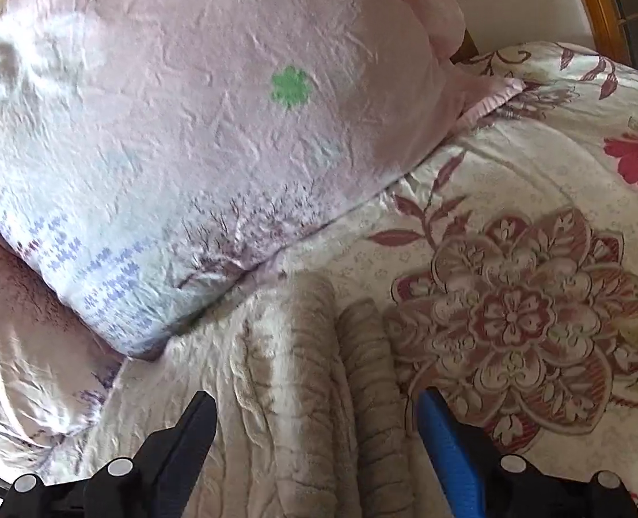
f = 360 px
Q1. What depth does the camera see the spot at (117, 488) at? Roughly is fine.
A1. Approx. 6 cm.

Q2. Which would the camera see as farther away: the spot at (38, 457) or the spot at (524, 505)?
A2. The spot at (38, 457).

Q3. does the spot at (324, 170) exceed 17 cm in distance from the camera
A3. Yep.

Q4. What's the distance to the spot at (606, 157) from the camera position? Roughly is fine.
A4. Approx. 15 cm.

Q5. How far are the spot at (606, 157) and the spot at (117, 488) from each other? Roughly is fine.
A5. Approx. 26 cm.

